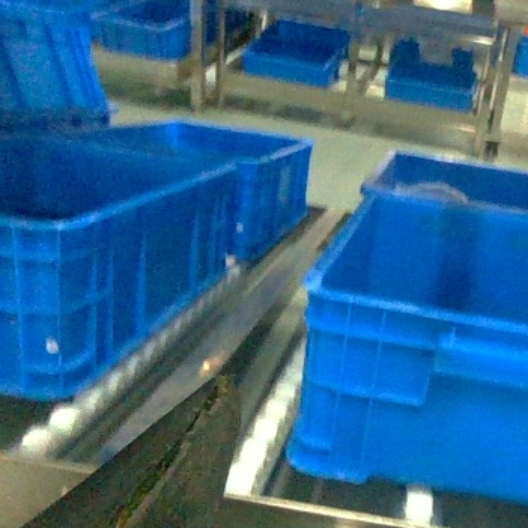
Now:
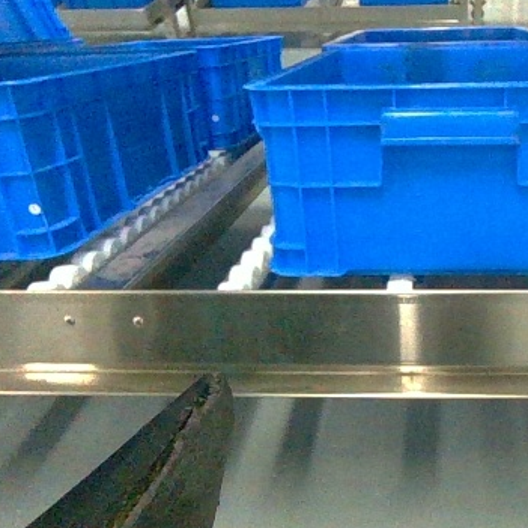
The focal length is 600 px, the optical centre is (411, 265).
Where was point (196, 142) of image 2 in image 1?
[217, 255]
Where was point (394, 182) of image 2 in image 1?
[436, 402]
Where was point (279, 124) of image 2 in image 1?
[331, 328]
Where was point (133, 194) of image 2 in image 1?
[149, 316]
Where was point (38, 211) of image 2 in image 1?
[55, 350]
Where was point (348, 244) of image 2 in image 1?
[374, 450]
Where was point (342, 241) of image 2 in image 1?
[369, 446]
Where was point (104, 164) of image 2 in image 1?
[129, 293]
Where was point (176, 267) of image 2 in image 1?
hidden
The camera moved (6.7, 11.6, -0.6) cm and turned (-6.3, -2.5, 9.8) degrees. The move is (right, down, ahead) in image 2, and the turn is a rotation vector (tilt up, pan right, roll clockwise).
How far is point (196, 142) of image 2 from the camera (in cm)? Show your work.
Match in image 1: (217, 255)
Lens distortion: small
Without the rotation = (217, 255) rotated by (6.3, 2.5, -9.8) degrees = (240, 220)
Disparity in y = 220 - 142 = 78 px
Pixels from centre = 220 - 265 = -45 px
Depth = (focal length * move down - pixels from centre * move ahead) / disparity = (600 * 11.6 - (-45) * (-0.6)) / 78 = (6960 - 27) / 78 = 6933 / 78 = 88.9 cm
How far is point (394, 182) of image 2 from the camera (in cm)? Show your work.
Match in image 1: (436, 402)
Lens distortion: small
Without the rotation = (436, 402) rotated by (6.3, 2.5, -9.8) degrees = (479, 326)
Disparity in y = 326 - 182 = 144 px
Pixels from centre = 326 - 265 = 61 px
Depth = (focal length * move down - pixels from centre * move ahead) / disparity = (600 * 11.6 - 61 * (-0.6)) / 144 = (6960 - (-36.6)) / 144 = 6996.6 / 144 = 48.6 cm
